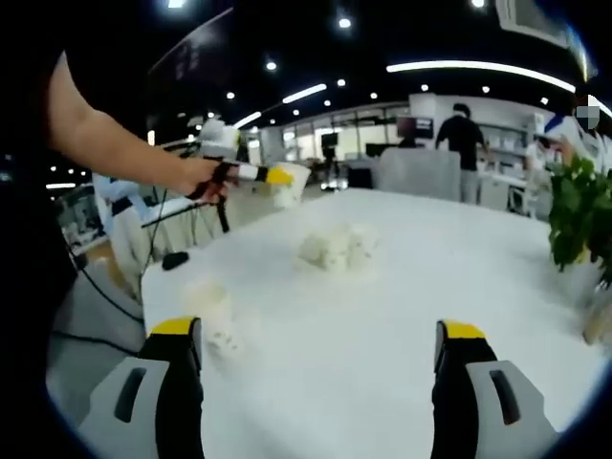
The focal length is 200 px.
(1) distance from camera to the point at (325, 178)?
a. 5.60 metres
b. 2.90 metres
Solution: a. 5.60 metres
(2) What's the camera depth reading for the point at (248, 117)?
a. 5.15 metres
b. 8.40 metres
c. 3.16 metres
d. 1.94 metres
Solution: a. 5.15 metres
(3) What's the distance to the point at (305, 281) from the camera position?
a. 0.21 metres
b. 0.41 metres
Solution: b. 0.41 metres
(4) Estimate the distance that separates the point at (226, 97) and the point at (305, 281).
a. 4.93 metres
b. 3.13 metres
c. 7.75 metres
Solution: a. 4.93 metres
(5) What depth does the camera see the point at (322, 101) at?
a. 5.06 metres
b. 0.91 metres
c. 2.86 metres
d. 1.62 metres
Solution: a. 5.06 metres
